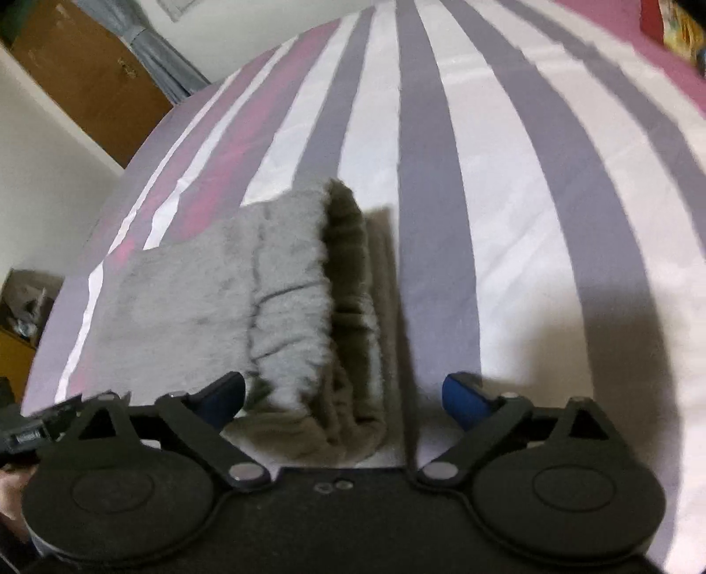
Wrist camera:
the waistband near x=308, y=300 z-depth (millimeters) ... 148
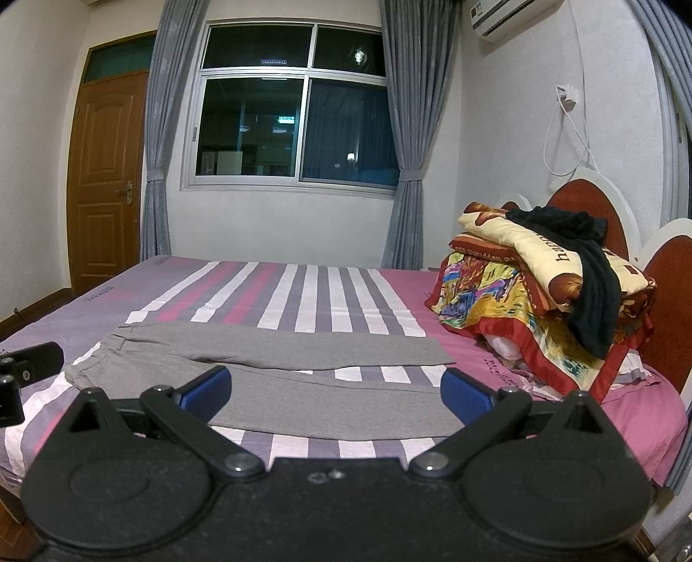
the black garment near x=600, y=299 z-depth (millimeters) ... 521
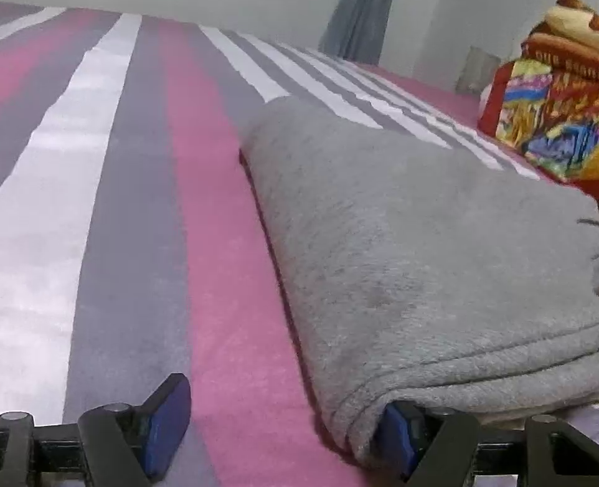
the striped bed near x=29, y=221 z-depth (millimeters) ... 184
